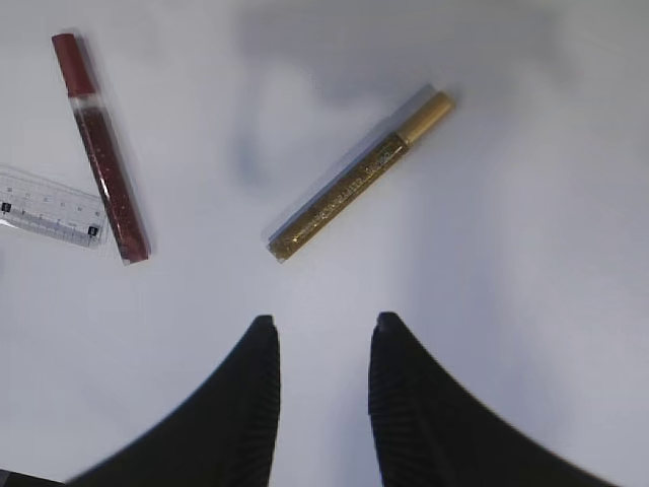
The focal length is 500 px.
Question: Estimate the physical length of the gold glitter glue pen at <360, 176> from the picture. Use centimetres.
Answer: 13.1 cm.

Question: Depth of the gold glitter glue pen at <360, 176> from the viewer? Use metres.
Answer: 0.276 m.

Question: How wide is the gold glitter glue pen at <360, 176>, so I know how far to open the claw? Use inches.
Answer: 0.6 in.

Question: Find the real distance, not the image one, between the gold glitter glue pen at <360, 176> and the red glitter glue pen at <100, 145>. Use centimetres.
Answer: 14.7 cm.

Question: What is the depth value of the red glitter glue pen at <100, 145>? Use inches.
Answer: 11.1 in.

